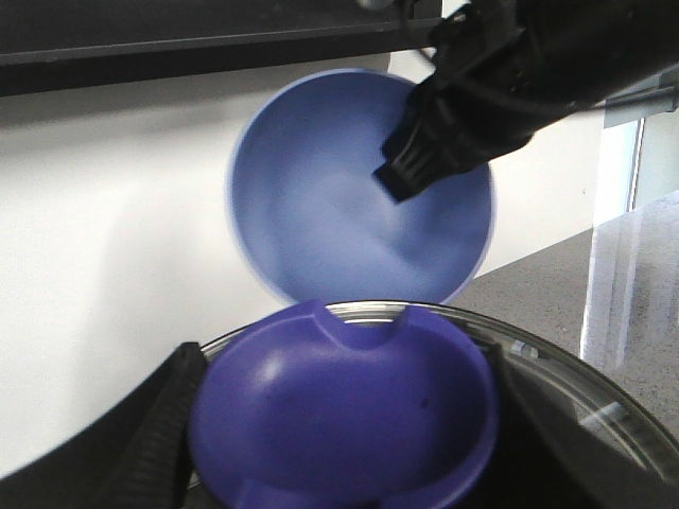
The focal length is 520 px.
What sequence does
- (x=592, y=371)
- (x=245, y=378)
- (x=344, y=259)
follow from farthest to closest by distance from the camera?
1. (x=344, y=259)
2. (x=592, y=371)
3. (x=245, y=378)

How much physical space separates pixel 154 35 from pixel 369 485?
0.33 metres

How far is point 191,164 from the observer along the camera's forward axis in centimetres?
43.8

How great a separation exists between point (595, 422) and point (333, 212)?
0.676 feet

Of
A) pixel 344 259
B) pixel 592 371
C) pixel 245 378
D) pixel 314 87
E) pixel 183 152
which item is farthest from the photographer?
pixel 183 152

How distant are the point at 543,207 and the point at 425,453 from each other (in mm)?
696

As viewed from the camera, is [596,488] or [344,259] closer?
[596,488]

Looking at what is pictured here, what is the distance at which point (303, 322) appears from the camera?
10.7 centimetres

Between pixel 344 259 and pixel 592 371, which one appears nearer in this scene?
pixel 592 371

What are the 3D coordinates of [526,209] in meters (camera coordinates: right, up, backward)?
(0.252, 0.033, -0.709)

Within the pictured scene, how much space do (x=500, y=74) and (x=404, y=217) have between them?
11.7 centimetres

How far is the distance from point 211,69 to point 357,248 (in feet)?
0.53

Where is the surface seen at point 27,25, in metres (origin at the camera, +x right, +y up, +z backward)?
(-0.180, 0.119, -0.303)

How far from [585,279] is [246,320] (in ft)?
1.43

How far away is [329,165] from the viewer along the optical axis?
0.33m

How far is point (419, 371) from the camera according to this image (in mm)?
100

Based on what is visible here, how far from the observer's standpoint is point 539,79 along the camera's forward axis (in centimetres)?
22.9

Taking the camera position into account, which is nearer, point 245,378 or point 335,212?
point 245,378

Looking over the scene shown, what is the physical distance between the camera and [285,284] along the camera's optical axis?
11.22 inches

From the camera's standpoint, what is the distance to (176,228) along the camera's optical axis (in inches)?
17.60

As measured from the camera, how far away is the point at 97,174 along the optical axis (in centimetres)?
39.9

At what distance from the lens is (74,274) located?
1.348 ft

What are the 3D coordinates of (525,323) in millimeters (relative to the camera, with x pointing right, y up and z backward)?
(209, -102, -592)
